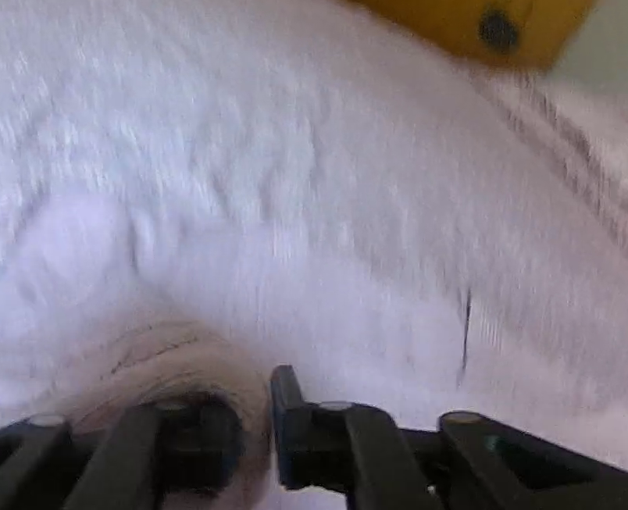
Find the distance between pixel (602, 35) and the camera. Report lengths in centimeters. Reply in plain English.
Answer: Roughly 267 cm from the viewpoint.
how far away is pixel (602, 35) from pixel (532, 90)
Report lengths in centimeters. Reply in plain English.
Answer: roughly 160 cm
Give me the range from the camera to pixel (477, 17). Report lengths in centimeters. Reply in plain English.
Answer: Looks like 279 cm.
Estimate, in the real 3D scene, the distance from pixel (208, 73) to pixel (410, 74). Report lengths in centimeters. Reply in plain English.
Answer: 67 cm
